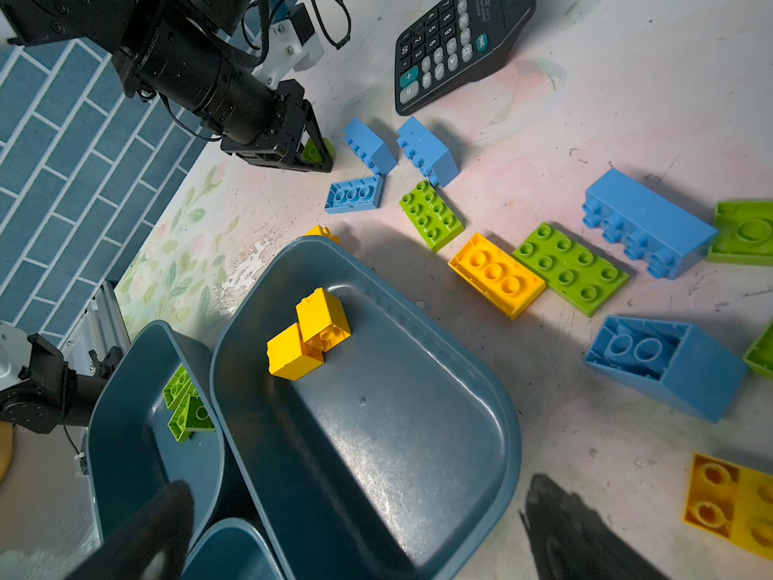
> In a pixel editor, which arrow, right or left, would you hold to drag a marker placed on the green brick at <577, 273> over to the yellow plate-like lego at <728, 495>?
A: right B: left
A
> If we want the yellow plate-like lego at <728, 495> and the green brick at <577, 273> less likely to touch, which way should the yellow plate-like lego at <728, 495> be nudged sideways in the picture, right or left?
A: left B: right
B
